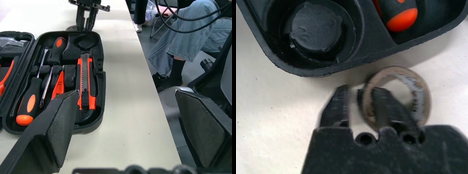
**Question:** I need the actual distance from the black-and-orange screwdrivers @ (31, 105) to the spot at (218, 146), not the on-screen one. Tell me briefly.
**Answer:** About 8.9in apart.

**Question:** Distance from the spot at (110, 78) to the black-and-orange utility knife @ (85, 84)? Tell me briefly.
**Answer:** Looks like 2.2in.

**Question:** What's the as-the-crow-flies distance from the spot at (51, 144) to the spot at (210, 109)? Tell me briefly.
**Answer:** Looks like 3.0in.

**Question:** the depth at the black-and-orange utility knife @ (85, 84)? Tell me briefly.
**Answer:** The camera is 9.6in from the black-and-orange utility knife @ (85, 84).

**Question:** What depth would a depth sensor at the camera report for the black-and-orange screwdrivers @ (31, 105)? Tell me briefly.
**Answer:** I'd estimate 8.3in.

**Question:** Pick the nearer of the spot at (110, 78) and the spot at (51, 144). Tell me briefly.
**Answer:** That's the spot at (51, 144).

**Question:** Check whether the distance from the camera to the spot at (210, 109) exceeds 7in.
**Answer:** Nope.

**Question:** When you look at this picture and think about how far things are from the camera, which would you say is nearer, the spot at (88, 73) or the spot at (218, 146)? Tell me briefly.
**Answer:** the spot at (218, 146)

